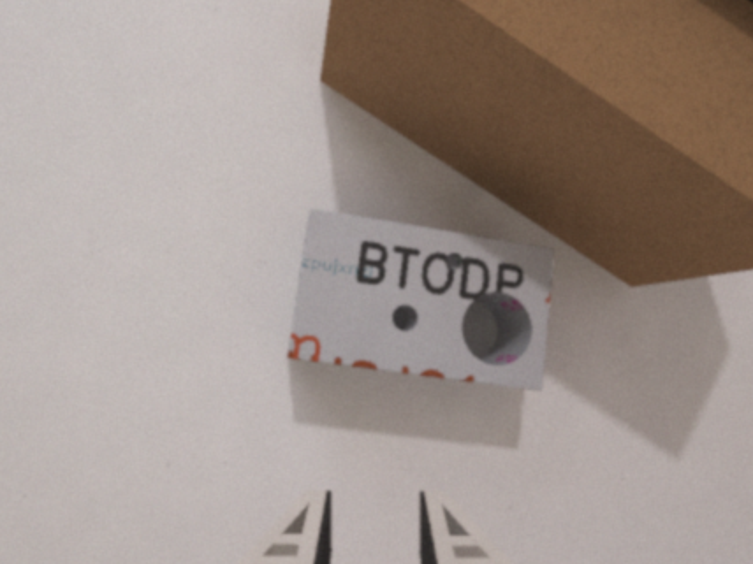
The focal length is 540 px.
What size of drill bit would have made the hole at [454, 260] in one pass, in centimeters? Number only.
0.5
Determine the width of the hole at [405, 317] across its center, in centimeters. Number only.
0.8
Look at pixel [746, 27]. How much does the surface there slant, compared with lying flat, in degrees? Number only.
0
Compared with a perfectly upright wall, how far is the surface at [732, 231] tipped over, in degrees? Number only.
0
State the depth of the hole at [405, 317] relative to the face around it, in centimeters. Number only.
1.2
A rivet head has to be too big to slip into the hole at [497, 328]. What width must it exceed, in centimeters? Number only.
2.2
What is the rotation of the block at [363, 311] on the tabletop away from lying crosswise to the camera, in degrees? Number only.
8
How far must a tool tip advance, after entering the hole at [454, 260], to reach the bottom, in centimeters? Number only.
0.5
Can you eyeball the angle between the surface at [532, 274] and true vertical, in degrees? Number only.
90
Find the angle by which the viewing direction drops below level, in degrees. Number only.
79
